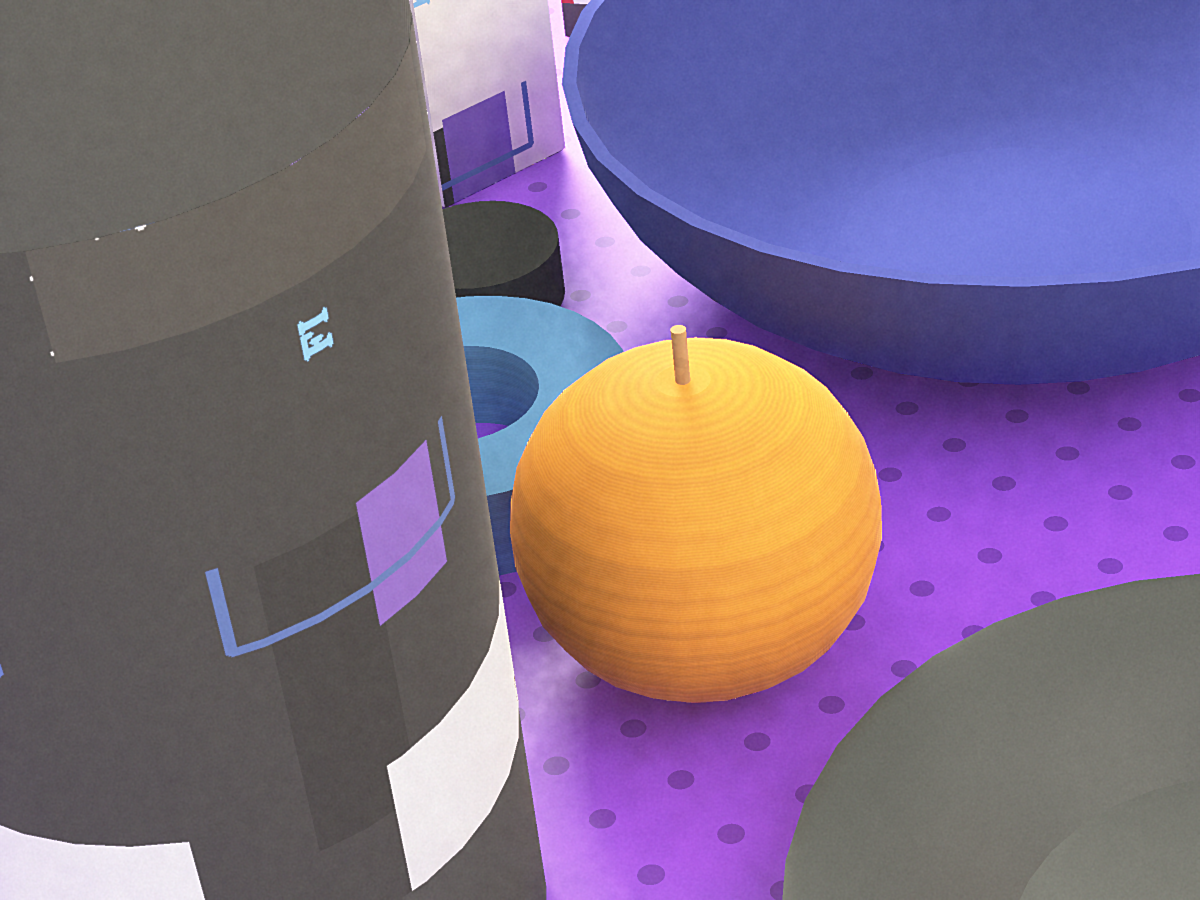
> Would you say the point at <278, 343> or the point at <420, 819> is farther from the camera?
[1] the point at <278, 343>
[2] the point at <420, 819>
2
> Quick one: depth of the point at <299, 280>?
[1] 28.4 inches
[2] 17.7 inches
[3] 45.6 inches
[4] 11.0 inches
4
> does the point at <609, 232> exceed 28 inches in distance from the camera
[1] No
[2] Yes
1
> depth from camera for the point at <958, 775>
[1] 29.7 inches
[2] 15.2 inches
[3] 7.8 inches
2
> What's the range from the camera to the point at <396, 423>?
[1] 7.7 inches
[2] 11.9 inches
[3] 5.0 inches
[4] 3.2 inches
2
